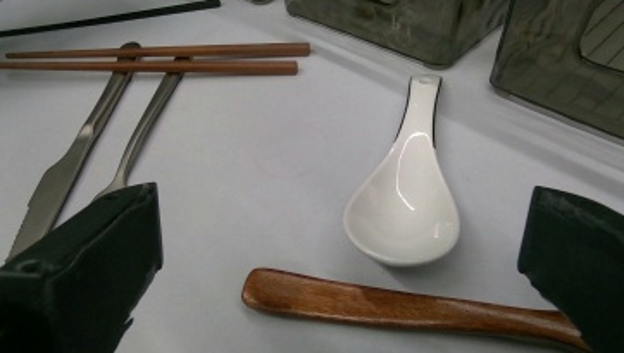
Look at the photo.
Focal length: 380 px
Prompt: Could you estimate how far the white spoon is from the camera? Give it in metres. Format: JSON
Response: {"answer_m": 0.155}

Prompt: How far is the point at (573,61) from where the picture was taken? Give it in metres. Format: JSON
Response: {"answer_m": 0.164}

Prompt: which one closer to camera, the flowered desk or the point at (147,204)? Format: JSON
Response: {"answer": null}

